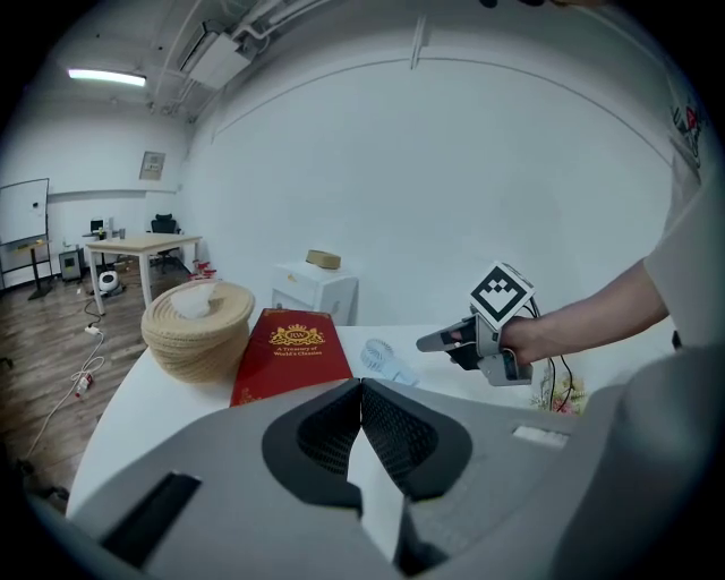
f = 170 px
How much distance separates the camera from the spot at (259, 220)? 44.2 inches.
What distance is the spot at (355, 313) from the camera at? 36.1 inches.
Any plain white wall in view? Yes.
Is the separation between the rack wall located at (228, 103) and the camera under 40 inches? Not in view.
